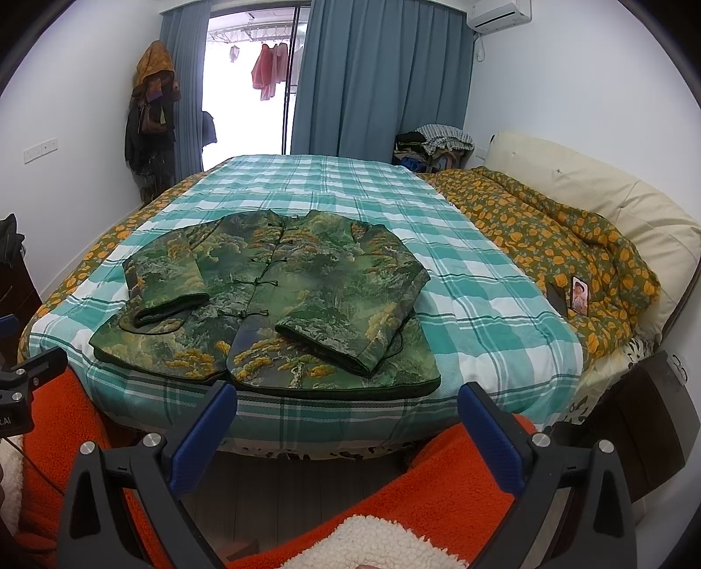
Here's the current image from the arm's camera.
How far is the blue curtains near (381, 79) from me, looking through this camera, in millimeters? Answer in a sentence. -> Seen from the camera, the blue curtains near (381, 79) lie at a depth of 1850 mm.
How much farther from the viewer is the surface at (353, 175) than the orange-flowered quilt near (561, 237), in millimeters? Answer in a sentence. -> Along the optical axis, the surface at (353, 175) is offset behind the orange-flowered quilt near (561, 237) by 642 mm.
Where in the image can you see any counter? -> I'd need a view that shows the counter, and this one doesn't.
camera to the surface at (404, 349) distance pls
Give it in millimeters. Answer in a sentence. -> In camera coordinates, the surface at (404, 349) has a depth of 376 mm.
